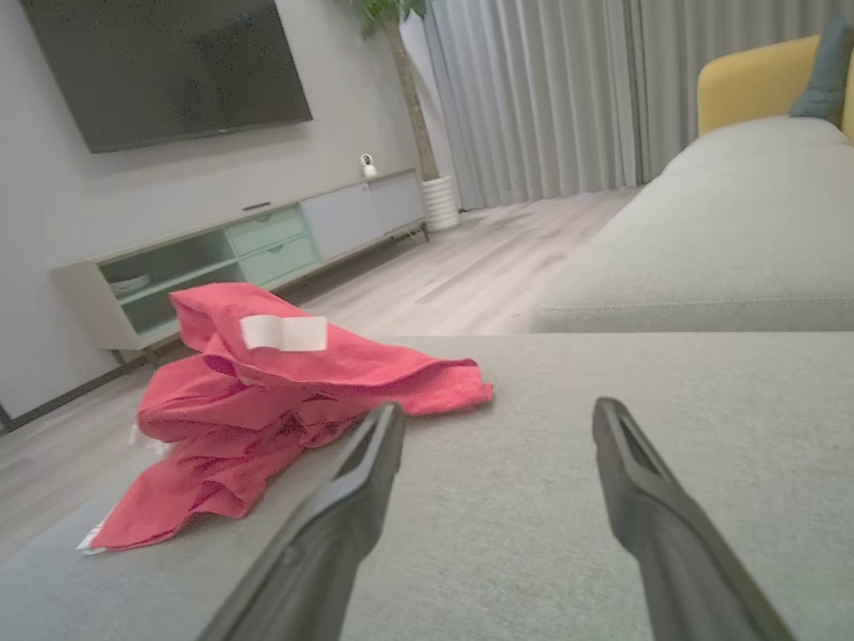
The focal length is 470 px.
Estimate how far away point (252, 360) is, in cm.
32.8
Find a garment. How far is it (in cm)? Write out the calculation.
Location: (283, 398)
Edge pixels: (201, 287), (285, 467)
Apparent span = √((285 - 201)² + (467 - 287)²) = 199 px
True span ≈ 14.9 cm
Distance = focal length · true span / apparent span = 470 · 14.9 / 199 = 35.2 cm
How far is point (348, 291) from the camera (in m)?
2.532
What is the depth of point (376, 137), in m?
3.380
